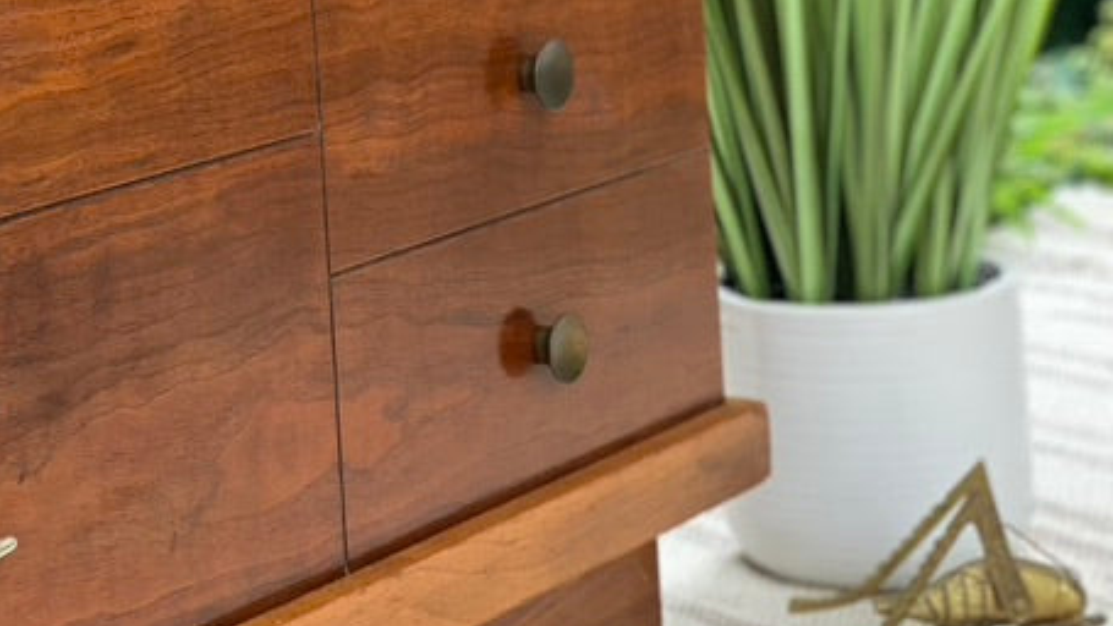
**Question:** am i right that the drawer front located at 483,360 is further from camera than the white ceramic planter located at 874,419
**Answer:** No

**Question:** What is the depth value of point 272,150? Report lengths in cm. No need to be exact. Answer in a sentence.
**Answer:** The depth of point 272,150 is 163cm.

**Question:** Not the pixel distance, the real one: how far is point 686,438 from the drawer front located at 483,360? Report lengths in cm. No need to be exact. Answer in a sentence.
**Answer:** The drawer front located at 483,360 lies at a distance from point 686,438 of about 14cm.

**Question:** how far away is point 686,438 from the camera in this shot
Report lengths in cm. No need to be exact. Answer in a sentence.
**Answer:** The distance between the lens and point 686,438 is 182cm.

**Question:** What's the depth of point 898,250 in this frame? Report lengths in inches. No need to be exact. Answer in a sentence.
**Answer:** From the viewpoint of this photo, point 898,250 is 79in away.

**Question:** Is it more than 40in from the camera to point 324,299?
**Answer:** Yes

